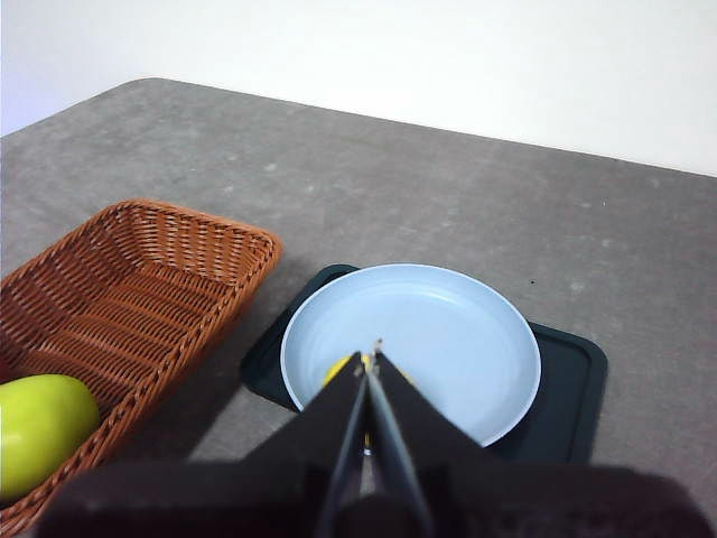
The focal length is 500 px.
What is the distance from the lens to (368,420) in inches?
4.60

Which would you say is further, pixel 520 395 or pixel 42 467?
pixel 520 395

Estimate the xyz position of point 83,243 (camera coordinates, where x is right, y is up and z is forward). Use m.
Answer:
(-0.261, 0.022, 0.467)

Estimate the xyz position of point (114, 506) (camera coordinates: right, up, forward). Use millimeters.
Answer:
(-26, -25, 52)

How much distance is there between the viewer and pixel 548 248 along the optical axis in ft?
1.75

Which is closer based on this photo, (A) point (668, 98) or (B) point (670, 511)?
(B) point (670, 511)

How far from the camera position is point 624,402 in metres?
0.39

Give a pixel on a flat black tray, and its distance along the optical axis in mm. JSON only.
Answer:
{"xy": [566, 382], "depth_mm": 397}

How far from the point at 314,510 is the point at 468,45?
70.7cm

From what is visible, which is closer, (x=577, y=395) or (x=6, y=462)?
(x=6, y=462)

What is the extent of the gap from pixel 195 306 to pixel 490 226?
32.3 centimetres

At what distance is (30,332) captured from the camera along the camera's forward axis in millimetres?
431

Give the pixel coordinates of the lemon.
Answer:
[337, 368]

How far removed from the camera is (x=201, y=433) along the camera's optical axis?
1.237 ft

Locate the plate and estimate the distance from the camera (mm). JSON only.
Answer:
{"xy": [448, 337], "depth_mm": 428}

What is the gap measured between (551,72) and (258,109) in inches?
17.94

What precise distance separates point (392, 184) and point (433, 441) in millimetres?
574

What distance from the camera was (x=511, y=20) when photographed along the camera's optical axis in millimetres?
636

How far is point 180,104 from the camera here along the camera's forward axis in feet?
2.81

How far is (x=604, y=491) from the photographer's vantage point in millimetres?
54
